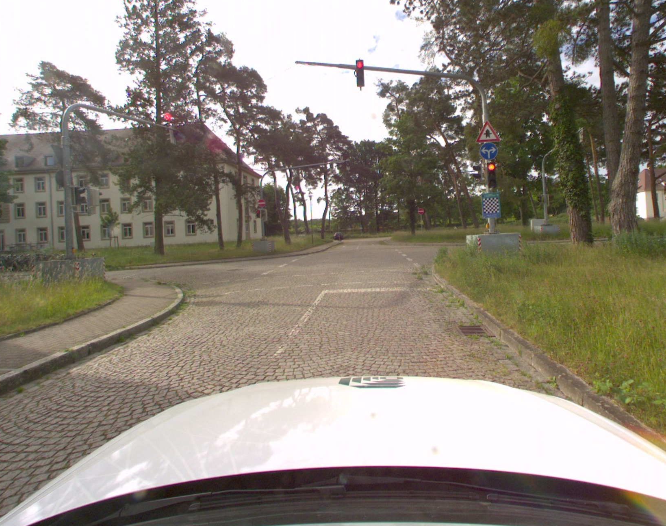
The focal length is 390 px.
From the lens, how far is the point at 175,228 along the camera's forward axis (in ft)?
183

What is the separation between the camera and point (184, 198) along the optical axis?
26.2 meters

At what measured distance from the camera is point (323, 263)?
64.5 ft

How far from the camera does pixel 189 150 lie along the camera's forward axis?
27.1m

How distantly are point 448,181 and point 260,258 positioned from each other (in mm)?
55706

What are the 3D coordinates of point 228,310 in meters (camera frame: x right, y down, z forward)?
(-2.21, 0.98, 8.89)

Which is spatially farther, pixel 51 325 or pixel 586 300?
pixel 51 325

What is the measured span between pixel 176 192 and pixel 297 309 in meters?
21.8

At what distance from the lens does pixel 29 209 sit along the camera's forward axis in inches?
2259

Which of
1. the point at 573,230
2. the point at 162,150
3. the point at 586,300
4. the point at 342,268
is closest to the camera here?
the point at 586,300

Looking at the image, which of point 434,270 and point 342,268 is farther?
point 342,268

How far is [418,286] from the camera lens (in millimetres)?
10316

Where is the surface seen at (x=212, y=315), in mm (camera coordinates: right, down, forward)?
(-2402, 1030, 8408)

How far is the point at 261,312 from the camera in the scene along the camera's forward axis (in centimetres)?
805

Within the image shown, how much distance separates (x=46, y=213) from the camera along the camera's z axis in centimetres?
5727

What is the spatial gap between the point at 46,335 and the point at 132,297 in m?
4.81

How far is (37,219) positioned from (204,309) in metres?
61.2

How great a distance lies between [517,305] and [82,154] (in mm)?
53444

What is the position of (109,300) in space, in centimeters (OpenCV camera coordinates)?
(-567, 91, 1077)

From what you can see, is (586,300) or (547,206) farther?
(547,206)

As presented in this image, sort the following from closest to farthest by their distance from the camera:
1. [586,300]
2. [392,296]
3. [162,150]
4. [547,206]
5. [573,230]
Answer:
[586,300] < [392,296] < [573,230] < [162,150] < [547,206]

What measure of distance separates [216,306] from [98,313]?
239 centimetres

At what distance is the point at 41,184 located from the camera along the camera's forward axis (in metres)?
56.7
